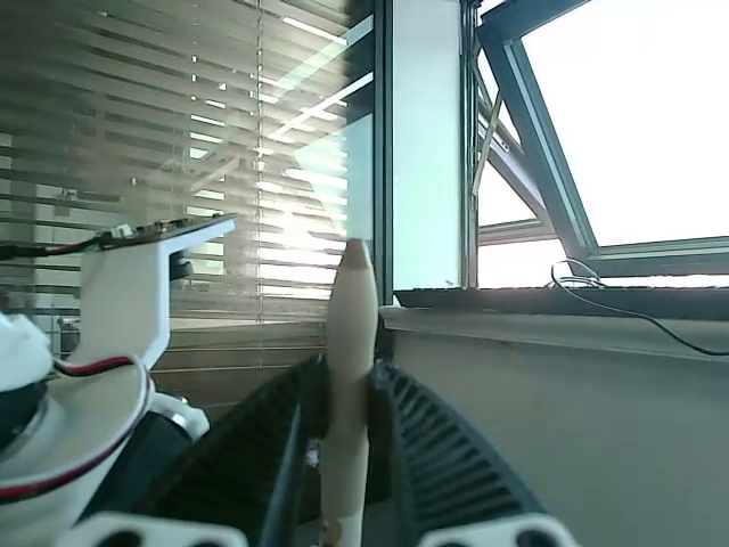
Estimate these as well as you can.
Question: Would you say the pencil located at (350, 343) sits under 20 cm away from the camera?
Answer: yes

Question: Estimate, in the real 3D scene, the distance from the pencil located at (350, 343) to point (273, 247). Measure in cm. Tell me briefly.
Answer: Just about 58.5 cm.

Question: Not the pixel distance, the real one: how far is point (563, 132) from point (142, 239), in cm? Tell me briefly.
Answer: That's roughly 84.8 cm.

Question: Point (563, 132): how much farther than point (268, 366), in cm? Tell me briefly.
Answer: The gap is 19.8 cm.

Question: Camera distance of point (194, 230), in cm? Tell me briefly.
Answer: 16.5 cm, roughly.

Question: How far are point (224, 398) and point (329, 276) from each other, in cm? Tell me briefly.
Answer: ~21.4 cm

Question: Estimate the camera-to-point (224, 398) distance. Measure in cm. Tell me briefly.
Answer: Depth: 64.7 cm.

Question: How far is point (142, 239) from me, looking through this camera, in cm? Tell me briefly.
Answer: The camera is 15.4 cm from point (142, 239).

